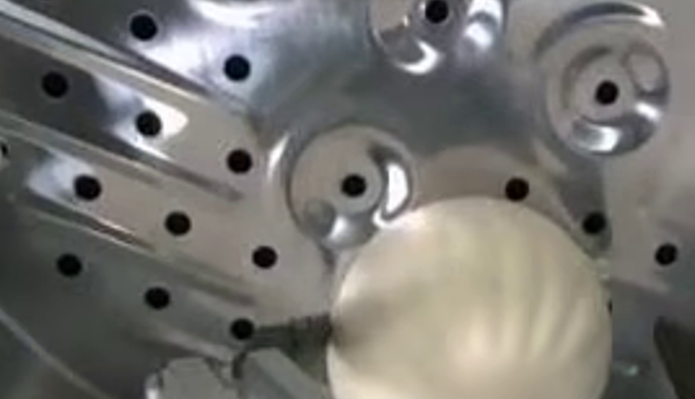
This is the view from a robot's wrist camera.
Find the depth of the spot at <6, 213>. Give it in centimetres. Round it. Answer in JSON.
Answer:
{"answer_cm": 24}
Work out how far the spot at <382, 358> is from the camera's viewpoint. Give it in centimetres. Round it. Answer in JSON.
Answer:
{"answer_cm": 24}
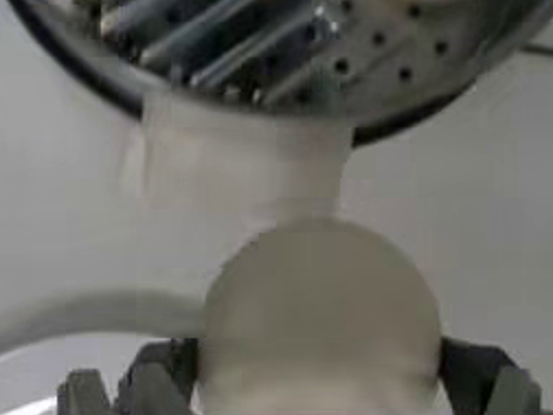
Find the depth of the spot at <339, 299>. Give it in centimetres. Round it. Answer in JSON.
Answer:
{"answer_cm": 23}
Work out how far the spot at <235, 244> is from the camera's viewpoint. Give it in centimetres. Round it. Answer in JSON.
Answer:
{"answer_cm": 48}
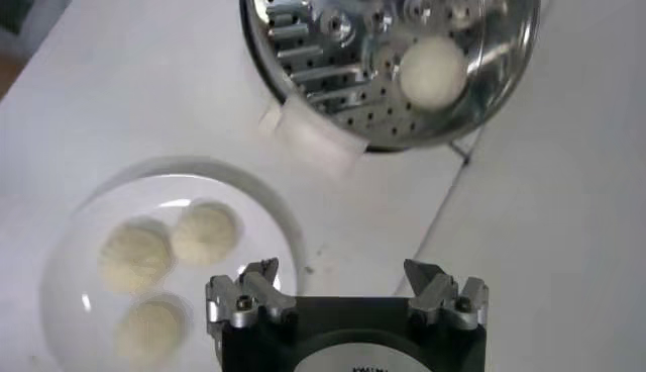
Find the depth of the spot at <244, 319>. Give it in centimetres. Round it. Answer in JSON.
Answer:
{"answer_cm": 14}
Work out how far the spot at <105, 237> is from the camera's viewpoint. Give it in centimetres. Round it. Answer in JSON.
Answer:
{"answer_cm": 42}
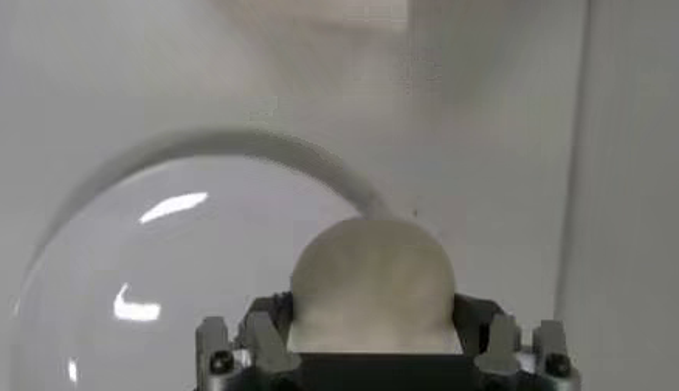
Find the depth of the spot at <448, 292>. Give it in centimetres. Round it. Answer in JSON.
Answer:
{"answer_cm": 23}
Work out how far the spot at <93, 208> is from the camera's viewpoint. Give it in centimetres. Round it. Answer in JSON.
Answer:
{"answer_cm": 39}
